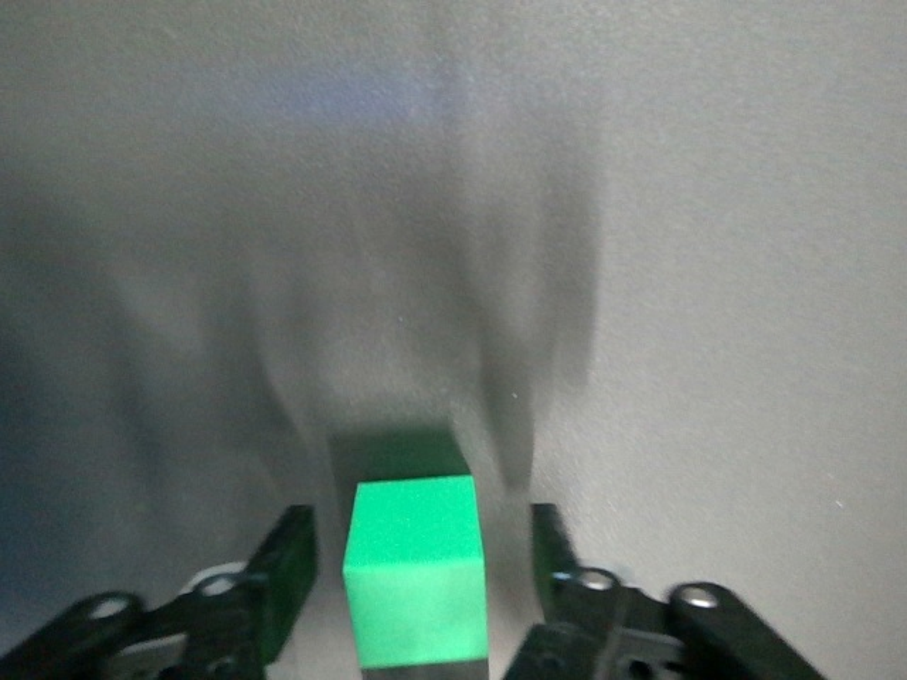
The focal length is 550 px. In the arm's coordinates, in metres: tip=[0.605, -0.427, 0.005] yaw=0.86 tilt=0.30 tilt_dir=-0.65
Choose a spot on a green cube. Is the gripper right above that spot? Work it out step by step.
Green cube: pixel (415, 568)
Spot straight below the gripper: (423, 553)
Error right in the picture ~ 0.000 m
Error up in the picture ~ 0.024 m, ignoring height (the point only appears below the landing spot because of the viewpoint)
Picture right, in the arm's axes = (cos(yaw), sin(yaw)) = (cos(0.86), sin(0.86)) = (0.652, 0.758)
Picture up, in the arm's axes = (-sin(yaw), cos(yaw)) = (-0.758, 0.652)
Move = error right * picture right + error up * picture up = 0.000 * (0.652, 0.758) + 0.024 * (-0.758, 0.652) = (-0.018, 0.016) m
Target = tip + move = (0.605, -0.427) + (-0.018, 0.016) = (0.587, -0.411) m
Length of the move = sqrt((-0.018)**2 + 0.016**2) = 0.024 m
Lined up (within 0.02 m)? 0.024 >= 0.02, so no
